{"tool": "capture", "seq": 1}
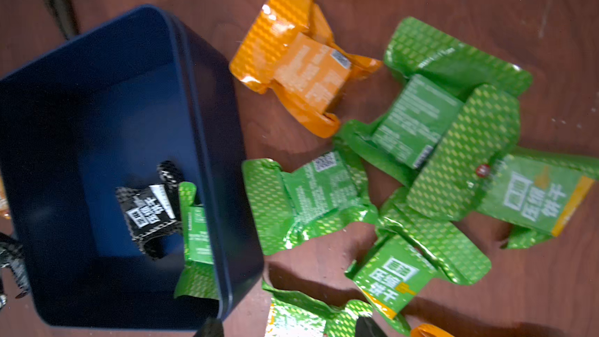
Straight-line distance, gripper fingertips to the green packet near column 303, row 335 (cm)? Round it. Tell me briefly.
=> Around 8 cm to the green packet near column 303, row 335.
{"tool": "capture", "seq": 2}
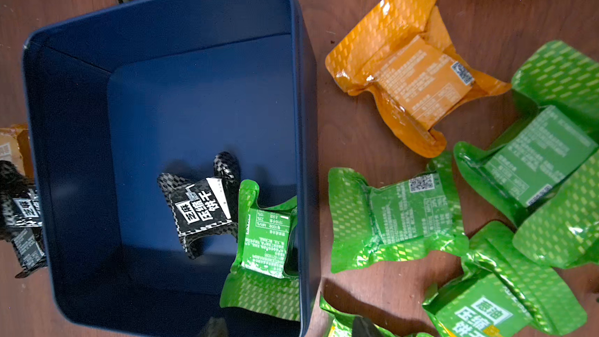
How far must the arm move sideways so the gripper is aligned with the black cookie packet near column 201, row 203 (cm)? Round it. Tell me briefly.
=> 7 cm left, roughly.
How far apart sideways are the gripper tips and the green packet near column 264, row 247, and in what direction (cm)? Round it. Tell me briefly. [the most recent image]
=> Estimate: 2 cm left.
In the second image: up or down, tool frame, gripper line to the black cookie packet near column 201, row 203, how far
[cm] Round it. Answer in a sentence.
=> That's 1 cm up, gripper frame.
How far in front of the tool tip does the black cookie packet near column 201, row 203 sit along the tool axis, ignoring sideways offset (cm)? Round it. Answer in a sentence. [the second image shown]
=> That'd be 9 cm.
